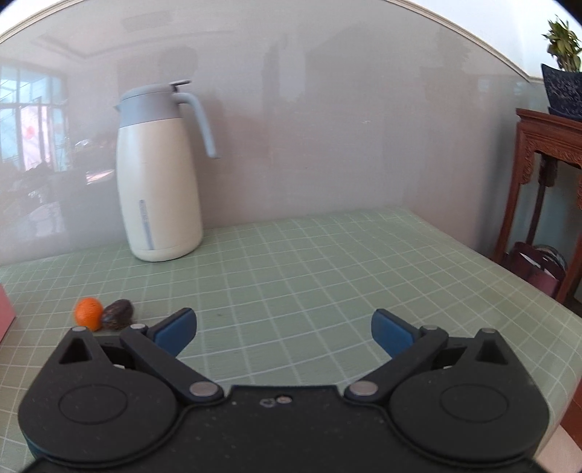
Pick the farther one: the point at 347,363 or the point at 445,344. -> point at 347,363
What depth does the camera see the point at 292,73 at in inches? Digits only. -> 17.4
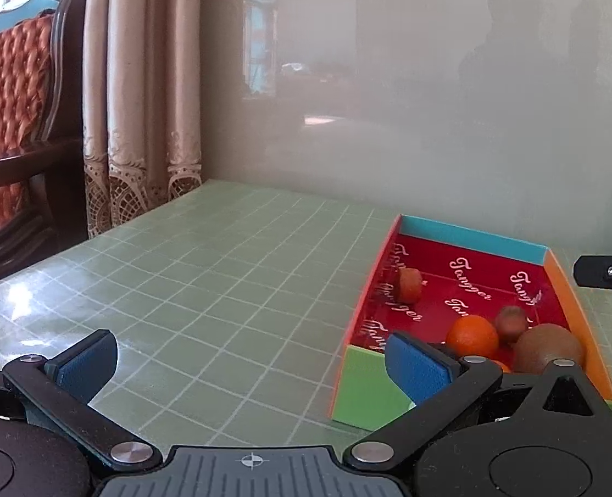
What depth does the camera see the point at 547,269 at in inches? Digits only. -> 14.1
